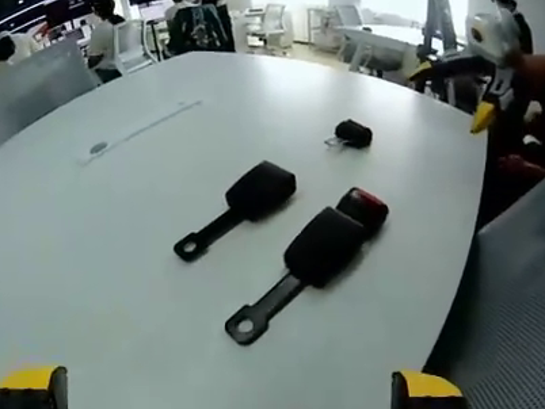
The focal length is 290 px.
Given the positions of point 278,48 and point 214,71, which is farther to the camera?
point 278,48

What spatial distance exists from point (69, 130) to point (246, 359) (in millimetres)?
640

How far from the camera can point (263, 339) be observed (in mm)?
216

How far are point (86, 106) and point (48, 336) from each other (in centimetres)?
68.3

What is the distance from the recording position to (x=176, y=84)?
0.681 m

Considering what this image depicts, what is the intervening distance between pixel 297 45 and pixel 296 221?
15.126 ft

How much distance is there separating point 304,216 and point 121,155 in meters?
0.321

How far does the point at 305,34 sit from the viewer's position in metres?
3.903

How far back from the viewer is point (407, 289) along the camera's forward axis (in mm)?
250

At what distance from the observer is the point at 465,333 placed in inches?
8.33

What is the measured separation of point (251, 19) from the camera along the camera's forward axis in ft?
11.539

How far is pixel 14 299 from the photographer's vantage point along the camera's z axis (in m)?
0.221

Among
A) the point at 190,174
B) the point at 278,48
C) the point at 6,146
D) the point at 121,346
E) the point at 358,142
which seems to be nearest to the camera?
the point at 121,346

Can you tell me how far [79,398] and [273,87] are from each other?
0.654 metres

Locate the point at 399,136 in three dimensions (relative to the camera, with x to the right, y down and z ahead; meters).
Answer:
(0.226, -0.123, 0.467)

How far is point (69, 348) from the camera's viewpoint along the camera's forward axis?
0.192 meters

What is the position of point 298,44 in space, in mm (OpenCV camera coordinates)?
(509, -2584, 4120)

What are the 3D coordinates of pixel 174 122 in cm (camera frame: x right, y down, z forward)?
(-17.9, -15.8, 50.3)

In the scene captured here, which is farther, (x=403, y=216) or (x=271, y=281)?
(x=403, y=216)

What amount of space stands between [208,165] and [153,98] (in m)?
0.360

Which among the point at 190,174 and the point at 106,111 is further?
the point at 106,111

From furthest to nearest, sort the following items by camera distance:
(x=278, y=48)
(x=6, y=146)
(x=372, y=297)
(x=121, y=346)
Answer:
(x=278, y=48) > (x=6, y=146) > (x=372, y=297) > (x=121, y=346)

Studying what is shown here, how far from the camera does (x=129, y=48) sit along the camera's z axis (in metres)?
1.475
